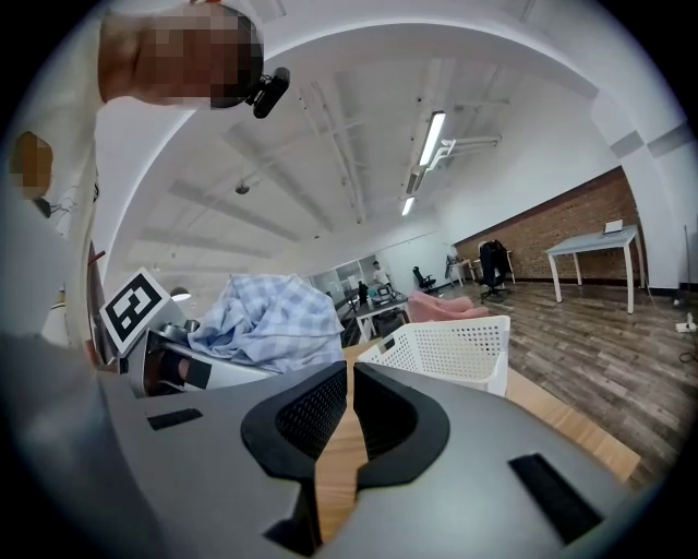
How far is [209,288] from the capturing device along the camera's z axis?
5.384 metres

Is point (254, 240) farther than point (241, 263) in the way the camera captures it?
No

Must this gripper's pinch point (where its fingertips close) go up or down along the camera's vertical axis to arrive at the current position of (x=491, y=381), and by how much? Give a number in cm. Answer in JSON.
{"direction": "down", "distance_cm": 9.3}

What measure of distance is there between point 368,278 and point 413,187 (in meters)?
3.307

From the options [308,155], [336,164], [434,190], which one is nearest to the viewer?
[308,155]

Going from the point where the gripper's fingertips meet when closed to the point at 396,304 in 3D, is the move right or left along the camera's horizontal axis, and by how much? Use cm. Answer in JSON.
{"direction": "right", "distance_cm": 64.7}

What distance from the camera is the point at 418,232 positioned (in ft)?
18.137

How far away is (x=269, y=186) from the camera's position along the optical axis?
2.863 metres

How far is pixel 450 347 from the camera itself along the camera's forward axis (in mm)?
448

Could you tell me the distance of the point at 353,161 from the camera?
269.0 cm

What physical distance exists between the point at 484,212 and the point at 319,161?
3.900 meters

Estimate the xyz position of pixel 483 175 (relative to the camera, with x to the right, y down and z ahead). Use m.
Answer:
(2.944, -2.329, 2.675)

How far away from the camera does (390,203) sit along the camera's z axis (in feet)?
16.705

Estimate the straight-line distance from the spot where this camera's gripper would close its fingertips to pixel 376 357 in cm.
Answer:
41.3

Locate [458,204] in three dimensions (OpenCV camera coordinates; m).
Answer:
(3.143, -2.206, 4.034)

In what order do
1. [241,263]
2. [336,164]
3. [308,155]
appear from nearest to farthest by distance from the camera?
[308,155], [336,164], [241,263]

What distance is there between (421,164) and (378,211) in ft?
10.011

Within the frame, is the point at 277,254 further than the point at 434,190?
Yes

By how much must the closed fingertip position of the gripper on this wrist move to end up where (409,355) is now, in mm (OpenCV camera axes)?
(222, 216, 442)

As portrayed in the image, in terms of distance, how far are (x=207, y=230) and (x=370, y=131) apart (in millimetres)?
4172

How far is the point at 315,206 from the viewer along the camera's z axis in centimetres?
426.6

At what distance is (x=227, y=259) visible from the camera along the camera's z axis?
16.207ft

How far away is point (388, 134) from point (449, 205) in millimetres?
3305

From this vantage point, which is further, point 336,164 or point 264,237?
point 264,237

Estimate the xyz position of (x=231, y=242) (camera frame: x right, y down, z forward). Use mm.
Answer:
(-3579, -1150, 4318)

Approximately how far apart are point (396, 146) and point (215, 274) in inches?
274.33

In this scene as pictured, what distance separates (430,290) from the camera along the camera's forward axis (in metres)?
5.311
